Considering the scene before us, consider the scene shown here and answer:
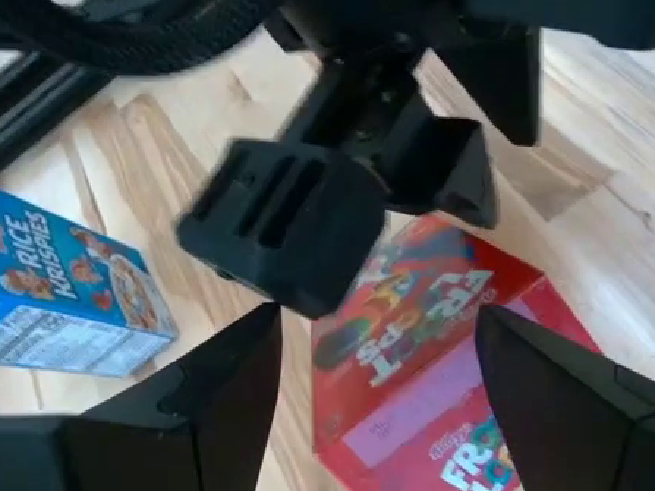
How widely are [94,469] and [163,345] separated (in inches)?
10.23

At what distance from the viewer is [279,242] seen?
10.1cm

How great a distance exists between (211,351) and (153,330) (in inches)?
8.26

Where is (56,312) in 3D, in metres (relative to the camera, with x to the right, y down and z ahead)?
(-0.122, 0.030, 0.213)

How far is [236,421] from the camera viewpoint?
0.072 meters

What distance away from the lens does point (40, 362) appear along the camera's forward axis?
233mm

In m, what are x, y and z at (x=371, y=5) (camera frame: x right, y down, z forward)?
(0.010, -0.057, 0.112)

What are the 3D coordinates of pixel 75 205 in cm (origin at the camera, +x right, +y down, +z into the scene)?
(-18.6, -2.9, 34.9)

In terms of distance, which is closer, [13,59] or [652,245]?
[652,245]

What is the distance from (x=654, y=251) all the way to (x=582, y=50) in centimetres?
11.9

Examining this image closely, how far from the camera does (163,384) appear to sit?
6.6 cm

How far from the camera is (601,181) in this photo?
23.0 centimetres

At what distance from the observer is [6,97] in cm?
39.7

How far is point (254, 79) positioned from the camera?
0.329 meters

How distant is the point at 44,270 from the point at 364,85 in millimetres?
179

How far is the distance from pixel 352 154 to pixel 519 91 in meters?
0.093

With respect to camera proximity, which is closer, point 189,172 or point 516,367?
point 516,367

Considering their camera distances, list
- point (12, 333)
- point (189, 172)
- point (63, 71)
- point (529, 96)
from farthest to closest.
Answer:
point (63, 71), point (189, 172), point (12, 333), point (529, 96)

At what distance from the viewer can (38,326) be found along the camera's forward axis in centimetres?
21.3

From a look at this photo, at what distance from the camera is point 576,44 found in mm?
258

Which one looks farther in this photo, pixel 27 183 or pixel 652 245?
pixel 27 183

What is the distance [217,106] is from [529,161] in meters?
0.210

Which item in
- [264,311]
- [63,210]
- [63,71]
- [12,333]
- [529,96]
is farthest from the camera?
[63,71]
